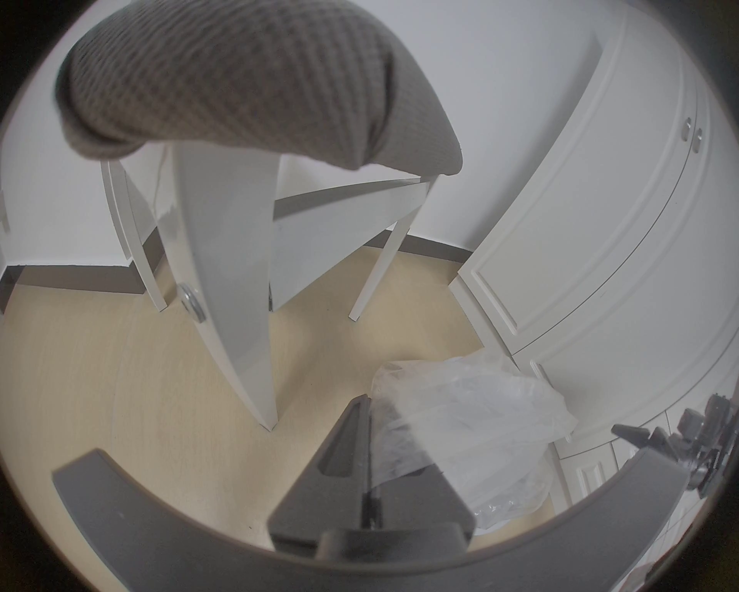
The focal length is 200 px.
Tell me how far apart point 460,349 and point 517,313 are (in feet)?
0.76

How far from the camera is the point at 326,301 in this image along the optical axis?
1.811 ft

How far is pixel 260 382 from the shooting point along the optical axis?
128mm

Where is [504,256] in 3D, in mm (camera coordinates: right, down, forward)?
(481, -143, 621)

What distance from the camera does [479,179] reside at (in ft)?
2.29

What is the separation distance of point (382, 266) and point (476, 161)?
2.095 ft

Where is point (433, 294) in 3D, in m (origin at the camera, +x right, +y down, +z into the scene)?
(0.256, -0.007, 0.785)

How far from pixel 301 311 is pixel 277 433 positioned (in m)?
0.29

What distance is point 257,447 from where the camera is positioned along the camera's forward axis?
0.27 m

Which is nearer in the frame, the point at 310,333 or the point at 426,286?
the point at 310,333

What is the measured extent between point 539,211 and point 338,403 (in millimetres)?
799

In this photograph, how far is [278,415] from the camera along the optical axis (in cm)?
32.2

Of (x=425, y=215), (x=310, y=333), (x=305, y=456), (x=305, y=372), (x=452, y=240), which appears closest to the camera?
(x=305, y=456)

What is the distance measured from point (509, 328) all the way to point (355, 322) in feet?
1.71

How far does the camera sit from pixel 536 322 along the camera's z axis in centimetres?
51.4

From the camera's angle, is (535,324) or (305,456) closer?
(305,456)

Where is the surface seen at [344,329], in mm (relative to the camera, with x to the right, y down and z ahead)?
(-65, 86, 515)

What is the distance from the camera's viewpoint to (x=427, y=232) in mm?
866

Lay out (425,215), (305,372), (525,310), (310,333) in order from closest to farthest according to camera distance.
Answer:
(305,372)
(310,333)
(525,310)
(425,215)

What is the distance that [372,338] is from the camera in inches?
20.80

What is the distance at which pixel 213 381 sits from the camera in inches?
12.12

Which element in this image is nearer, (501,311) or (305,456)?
(305,456)

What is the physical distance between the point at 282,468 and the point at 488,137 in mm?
1108
